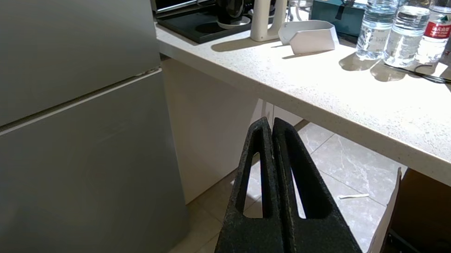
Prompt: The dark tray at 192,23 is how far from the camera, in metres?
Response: From the viewpoint of this photo, the dark tray at 192,23 is 0.881 metres away.

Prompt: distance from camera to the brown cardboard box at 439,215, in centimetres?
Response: From where the picture was taken, the brown cardboard box at 439,215 is about 109.4 centimetres away.

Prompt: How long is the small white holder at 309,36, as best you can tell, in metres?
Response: The object referred to as the small white holder at 309,36 is roughly 0.138 metres long.

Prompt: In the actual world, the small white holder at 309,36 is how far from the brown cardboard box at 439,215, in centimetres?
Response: The segment joining the small white holder at 309,36 and the brown cardboard box at 439,215 has a length of 86.4 centimetres.

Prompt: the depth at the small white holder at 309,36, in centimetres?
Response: From the viewpoint of this photo, the small white holder at 309,36 is 71.7 centimetres away.

